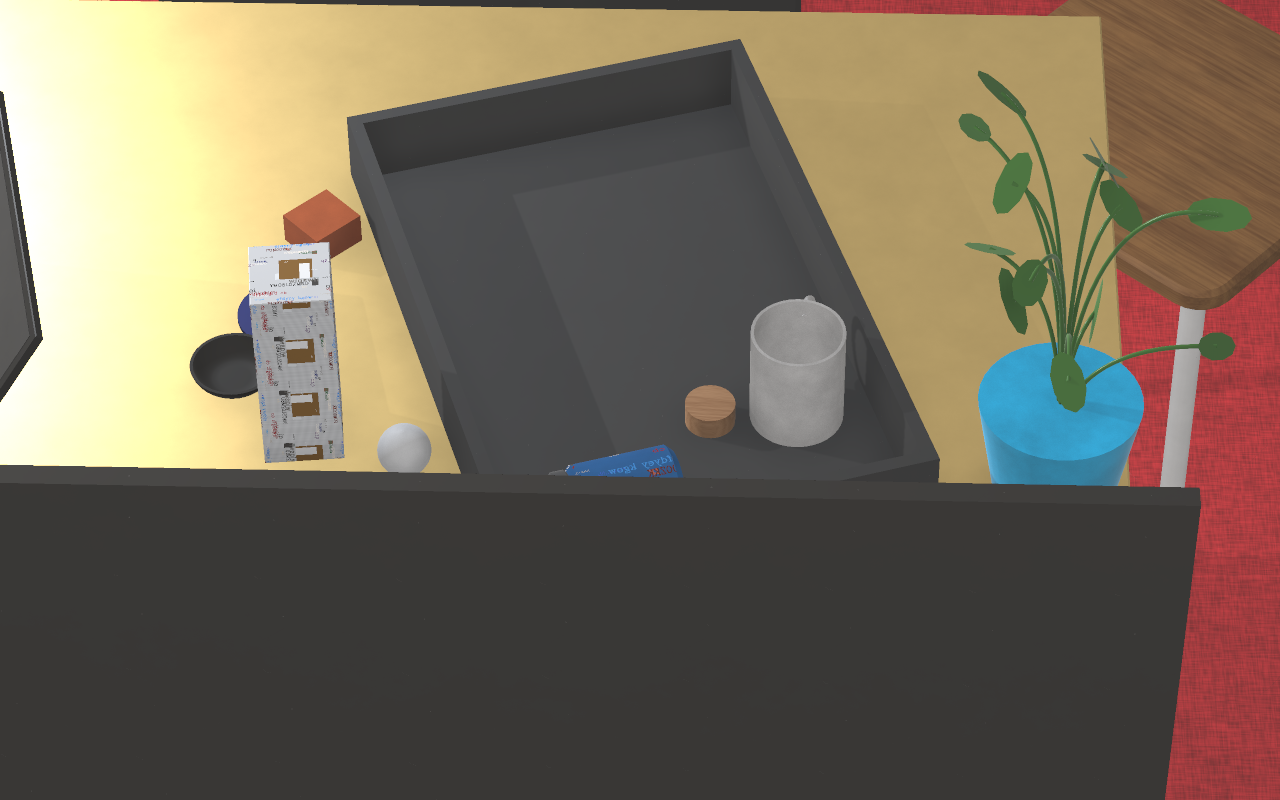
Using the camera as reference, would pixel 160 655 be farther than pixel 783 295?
No

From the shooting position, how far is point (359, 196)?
4.282 m

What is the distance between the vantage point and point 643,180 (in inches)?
169.05

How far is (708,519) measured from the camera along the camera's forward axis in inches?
137.29

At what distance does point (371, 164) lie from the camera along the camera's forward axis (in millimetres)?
4206

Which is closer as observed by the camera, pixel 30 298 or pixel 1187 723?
pixel 30 298

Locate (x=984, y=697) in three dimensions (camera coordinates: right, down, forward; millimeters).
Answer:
(285, 246, 3630)

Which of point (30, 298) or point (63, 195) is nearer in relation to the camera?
point (30, 298)

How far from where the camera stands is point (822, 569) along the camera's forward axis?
352.5 centimetres

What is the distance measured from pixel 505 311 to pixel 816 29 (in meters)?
0.513

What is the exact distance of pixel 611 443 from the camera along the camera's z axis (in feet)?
13.265

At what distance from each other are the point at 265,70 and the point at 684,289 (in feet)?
1.739

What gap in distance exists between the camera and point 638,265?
4210 millimetres

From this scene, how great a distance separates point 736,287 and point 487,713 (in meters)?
0.676

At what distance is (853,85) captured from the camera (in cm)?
439.5

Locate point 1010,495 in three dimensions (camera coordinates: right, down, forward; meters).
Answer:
(0.293, 0.076, 3.467)

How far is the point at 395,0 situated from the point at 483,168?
42.07 inches
